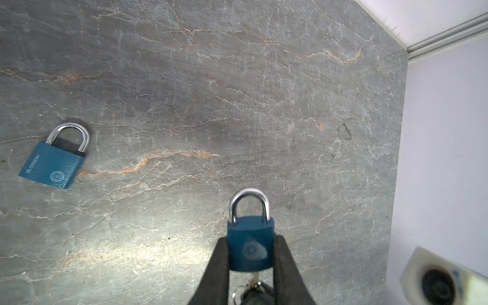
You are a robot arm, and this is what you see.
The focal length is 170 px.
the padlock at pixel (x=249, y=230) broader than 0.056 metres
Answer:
No
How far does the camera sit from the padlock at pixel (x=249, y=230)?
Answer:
8.4 centimetres
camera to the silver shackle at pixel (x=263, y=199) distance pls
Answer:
8.6 centimetres
